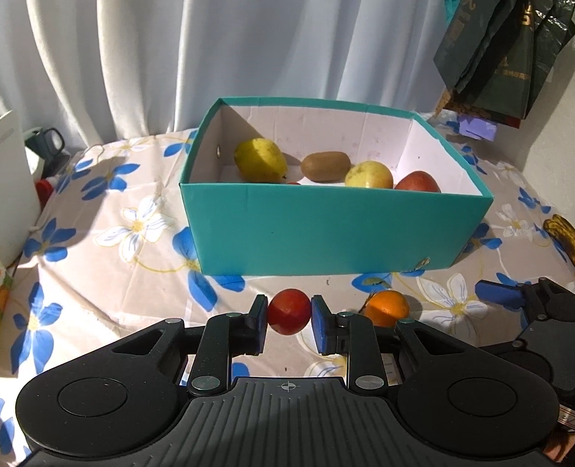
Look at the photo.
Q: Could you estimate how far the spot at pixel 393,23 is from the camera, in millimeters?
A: Roughly 429mm.
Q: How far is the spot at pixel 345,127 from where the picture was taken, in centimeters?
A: Roughly 37.6cm.
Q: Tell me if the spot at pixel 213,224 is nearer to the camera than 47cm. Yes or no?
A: Yes.
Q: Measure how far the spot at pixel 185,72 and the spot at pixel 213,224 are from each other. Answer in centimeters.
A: Roughly 35.4cm.
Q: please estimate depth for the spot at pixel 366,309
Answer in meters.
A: Roughly 0.224m.
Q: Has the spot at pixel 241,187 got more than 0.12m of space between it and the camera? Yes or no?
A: Yes.
